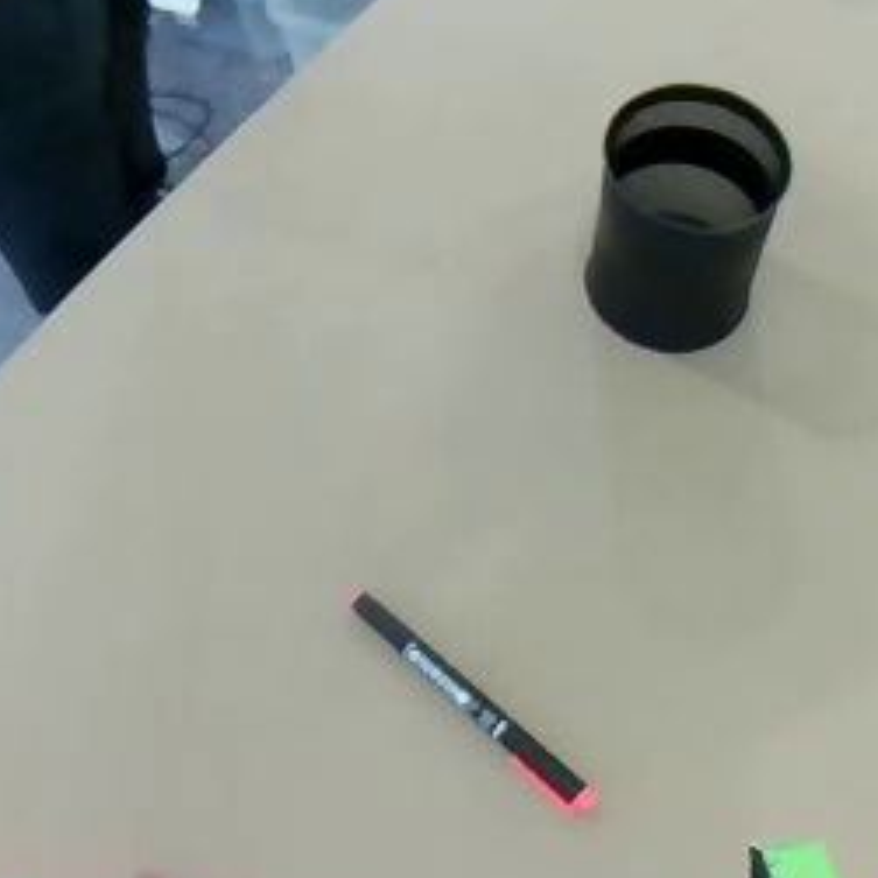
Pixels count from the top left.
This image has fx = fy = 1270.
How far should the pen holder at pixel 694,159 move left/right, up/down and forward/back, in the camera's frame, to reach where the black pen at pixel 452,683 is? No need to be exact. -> left by 11 centimeters, then down by 24 centimeters, then back by 3 centimeters
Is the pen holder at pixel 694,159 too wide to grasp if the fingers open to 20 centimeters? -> no
